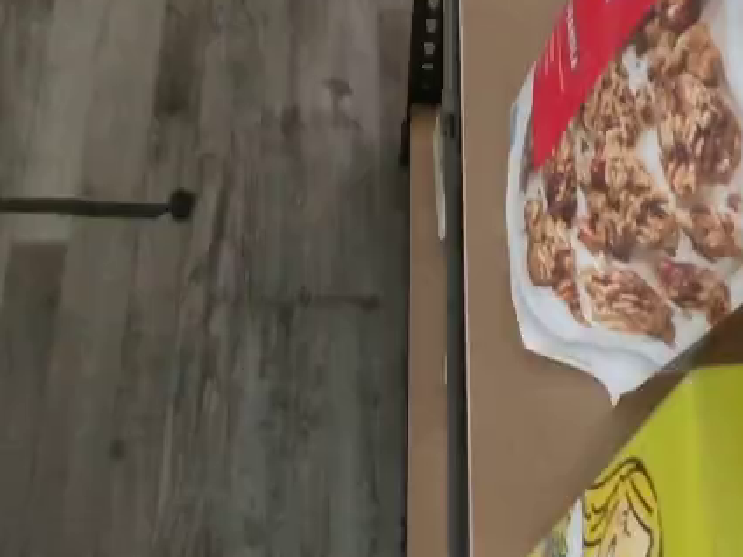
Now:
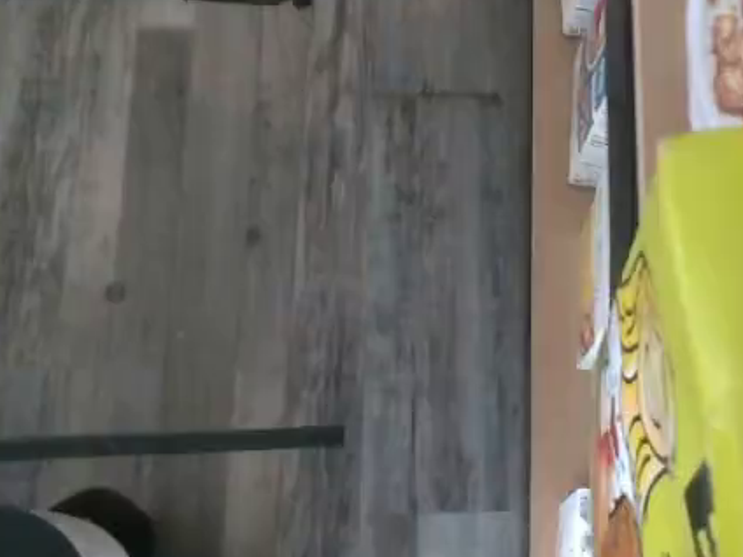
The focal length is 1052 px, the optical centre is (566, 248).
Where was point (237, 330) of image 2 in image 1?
[95, 550]
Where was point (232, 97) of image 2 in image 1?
[103, 308]
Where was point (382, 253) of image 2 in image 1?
[254, 461]
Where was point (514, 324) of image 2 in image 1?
[390, 531]
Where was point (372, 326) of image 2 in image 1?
[240, 540]
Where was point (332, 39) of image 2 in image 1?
[210, 249]
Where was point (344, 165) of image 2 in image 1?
[217, 373]
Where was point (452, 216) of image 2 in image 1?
[328, 421]
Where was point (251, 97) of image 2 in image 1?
[123, 307]
